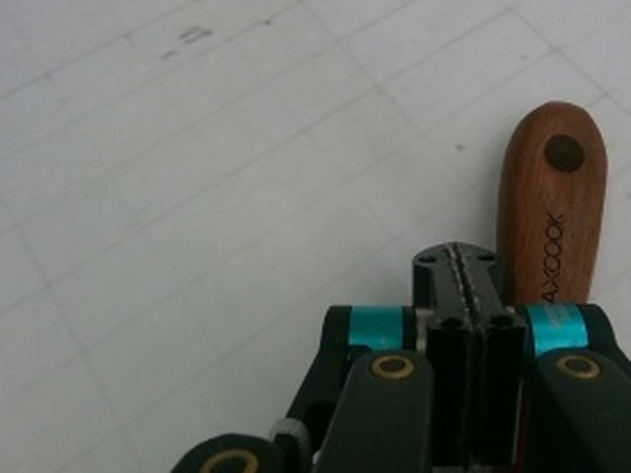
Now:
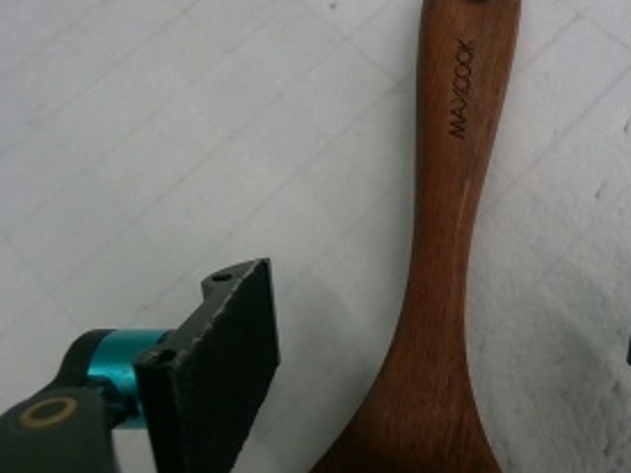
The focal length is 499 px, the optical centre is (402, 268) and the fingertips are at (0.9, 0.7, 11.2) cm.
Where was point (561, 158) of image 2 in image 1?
out of view
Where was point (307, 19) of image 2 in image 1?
[432, 158]
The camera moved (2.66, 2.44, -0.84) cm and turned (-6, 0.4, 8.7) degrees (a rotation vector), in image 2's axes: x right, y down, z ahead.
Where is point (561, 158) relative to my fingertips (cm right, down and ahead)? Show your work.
Match in image 1: out of view, so can't triangulate
Depth ≈ 11.8 cm
Right of the camera = (x - centre x) × depth / focal length = (561 - 402) × 11.8 / 499 = 3.8 cm
Down from the camera = (y - centre y) × depth / focal length = (158 - 268) × 11.8 / 499 = -2.6 cm
Offset = (right, down, depth) - fingertips = (3.8, -2.6, 11.8) - (0.9, 0.7, 11.2) = (2.9, -3.3, 0.6) cm
Between the fingers? no
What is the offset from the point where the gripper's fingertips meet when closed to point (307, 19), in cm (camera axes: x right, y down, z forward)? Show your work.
Match in image 1: (432, 158)
Lens distortion: small
With the camera's turn undone = (432, 158) rotated by (6, -0.4, -8.7) degrees = (408, 99)
Shift in x = 408 - 307 = 101 px
Pixels from centre = 408 - 402 = 6 px
Depth = (focal length × move right - pixels from centre × move ahead) / shift = (499 × 2.66 - 6 × (-0.84)) / 101 = (1327.34 - (-5.04)) / 101 = 1332.38 / 101 = 13.2 cm
Right of the camera = (x - centre x) × depth / focal length = (307 - 402) × 13.2 / 499 = -2.5 cm
Down from the camera = (y - centre y) × depth / focal length = (19 - 268) × 13.2 / 499 = -6.6 cm
Offset = (right, down, depth) - fingertips = (-2.5, -6.6, 13.2) - (0.9, 0.7, 11.2) = (-3.4, -7.3, 2.0) cm
Between the fingers? no
